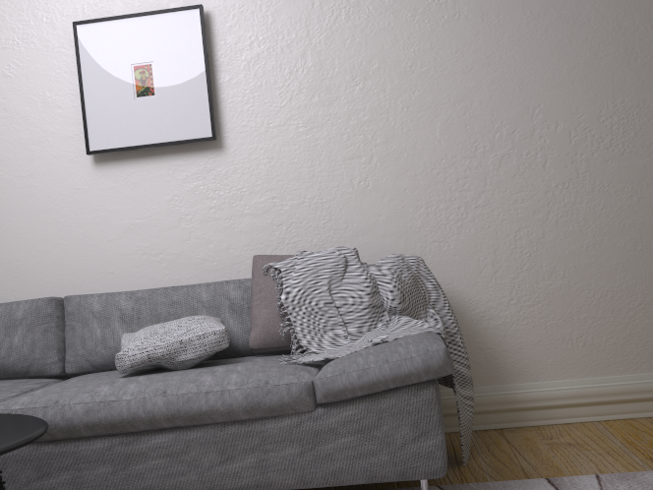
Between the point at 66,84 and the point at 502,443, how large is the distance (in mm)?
2410

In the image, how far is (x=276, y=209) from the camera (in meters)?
3.78

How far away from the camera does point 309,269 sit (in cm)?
329

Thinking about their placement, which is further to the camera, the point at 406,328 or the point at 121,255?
the point at 121,255

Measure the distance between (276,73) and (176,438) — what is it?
1772 mm

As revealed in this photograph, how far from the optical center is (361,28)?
3752mm

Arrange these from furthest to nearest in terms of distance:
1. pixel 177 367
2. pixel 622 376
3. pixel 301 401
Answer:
pixel 622 376 → pixel 177 367 → pixel 301 401

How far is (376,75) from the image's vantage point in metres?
3.74

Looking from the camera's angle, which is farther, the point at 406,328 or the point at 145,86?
the point at 145,86

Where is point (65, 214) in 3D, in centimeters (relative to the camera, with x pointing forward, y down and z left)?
(386, -14, 116)

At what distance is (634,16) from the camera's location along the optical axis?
3.66m

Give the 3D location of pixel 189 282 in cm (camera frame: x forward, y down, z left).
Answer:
(381, 17, 60)

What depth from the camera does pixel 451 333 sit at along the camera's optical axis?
3382 mm

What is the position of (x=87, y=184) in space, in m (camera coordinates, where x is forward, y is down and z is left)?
(3.85, -0.27, 1.06)

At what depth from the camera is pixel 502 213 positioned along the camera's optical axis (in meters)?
3.70

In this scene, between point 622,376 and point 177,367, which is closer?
point 177,367

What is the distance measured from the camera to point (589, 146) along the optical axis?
367 cm

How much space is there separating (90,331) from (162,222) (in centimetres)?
61

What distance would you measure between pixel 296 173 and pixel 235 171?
27 cm

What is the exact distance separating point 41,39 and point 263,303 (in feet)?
5.36

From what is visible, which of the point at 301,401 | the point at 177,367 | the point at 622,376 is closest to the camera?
the point at 301,401

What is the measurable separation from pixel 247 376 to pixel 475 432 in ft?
4.39

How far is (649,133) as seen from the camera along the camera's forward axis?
3649mm
